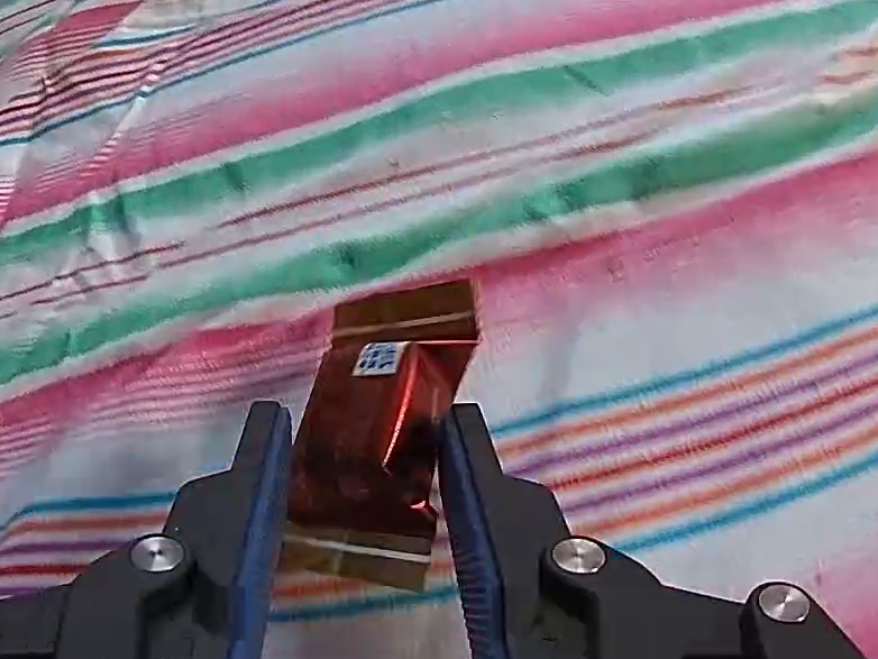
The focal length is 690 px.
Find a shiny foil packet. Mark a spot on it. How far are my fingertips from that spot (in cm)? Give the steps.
Where the fingertips would meet: at (363, 432), depth ≈ 12.9 cm
Shiny foil packet: at (383, 444), depth ≈ 11.5 cm
Ahead = object depth - fingertip depth = 11.5 - 12.9 = -1.4 cm
Right of the fingertips ≈ 0.3 cm
Down from the fingertips ≈ -0.2 cm
Total distance = √(ahead² + right² + down²) = √((-1.4)² + 0.3² + (-0.2)²) = 1.4 cm
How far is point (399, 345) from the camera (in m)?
0.132
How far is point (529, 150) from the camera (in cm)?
17.0
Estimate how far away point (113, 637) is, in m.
0.062
